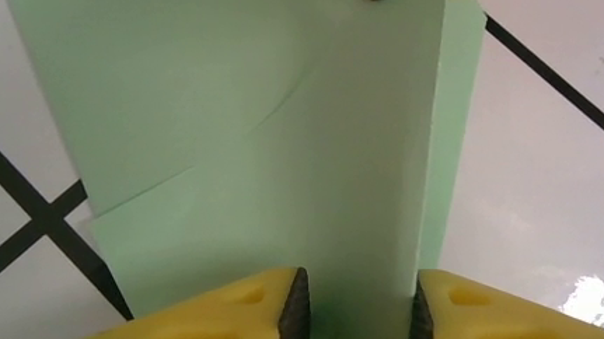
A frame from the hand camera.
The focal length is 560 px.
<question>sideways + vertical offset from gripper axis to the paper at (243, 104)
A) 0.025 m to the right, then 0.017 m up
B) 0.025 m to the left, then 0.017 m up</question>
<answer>B) 0.025 m to the left, then 0.017 m up</answer>
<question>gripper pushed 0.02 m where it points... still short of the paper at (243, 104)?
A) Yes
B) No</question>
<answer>A) Yes</answer>
